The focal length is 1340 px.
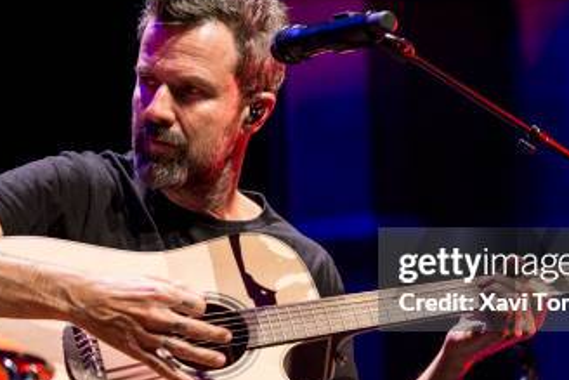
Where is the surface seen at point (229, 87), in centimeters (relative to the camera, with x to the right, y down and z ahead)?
(-14, -26, 341)

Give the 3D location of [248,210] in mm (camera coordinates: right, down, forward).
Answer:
(-93, 54, 3488)

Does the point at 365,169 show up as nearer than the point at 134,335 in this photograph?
No

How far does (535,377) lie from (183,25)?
4.05 feet

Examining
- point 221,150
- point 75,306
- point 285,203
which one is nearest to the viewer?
point 75,306

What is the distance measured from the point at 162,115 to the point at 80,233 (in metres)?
0.36

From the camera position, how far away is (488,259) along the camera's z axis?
419 cm

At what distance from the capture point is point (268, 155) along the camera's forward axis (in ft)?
17.2

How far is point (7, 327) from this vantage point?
9.25 feet

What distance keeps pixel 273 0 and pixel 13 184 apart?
979mm

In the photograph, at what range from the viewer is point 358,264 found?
5.01 metres

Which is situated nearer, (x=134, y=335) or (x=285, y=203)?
(x=134, y=335)

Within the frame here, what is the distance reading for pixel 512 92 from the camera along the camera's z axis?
18.0 ft

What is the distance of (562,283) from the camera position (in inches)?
125

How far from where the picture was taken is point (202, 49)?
133 inches

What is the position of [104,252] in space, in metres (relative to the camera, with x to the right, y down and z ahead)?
(-0.41, 0.14, 3.03)

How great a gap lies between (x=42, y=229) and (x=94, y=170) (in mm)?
225

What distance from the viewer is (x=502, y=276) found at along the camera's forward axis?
315cm

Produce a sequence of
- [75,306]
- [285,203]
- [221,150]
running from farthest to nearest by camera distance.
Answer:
1. [285,203]
2. [221,150]
3. [75,306]

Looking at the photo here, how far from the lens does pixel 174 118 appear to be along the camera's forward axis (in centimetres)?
329

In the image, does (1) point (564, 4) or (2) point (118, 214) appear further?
(1) point (564, 4)

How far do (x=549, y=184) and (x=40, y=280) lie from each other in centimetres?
309

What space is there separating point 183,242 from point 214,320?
10.5 inches
